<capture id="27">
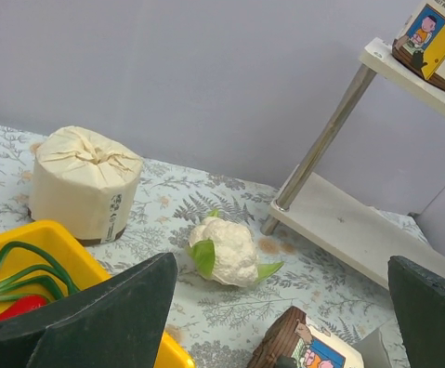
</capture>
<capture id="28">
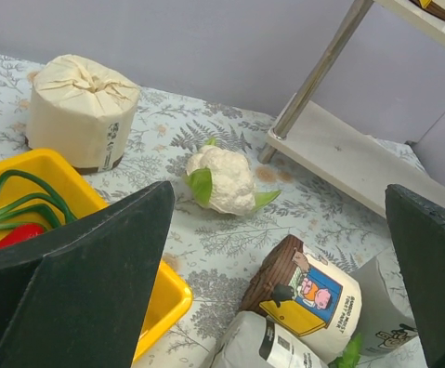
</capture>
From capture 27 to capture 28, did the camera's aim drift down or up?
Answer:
down
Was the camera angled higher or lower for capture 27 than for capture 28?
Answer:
higher
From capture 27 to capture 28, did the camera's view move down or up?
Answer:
down
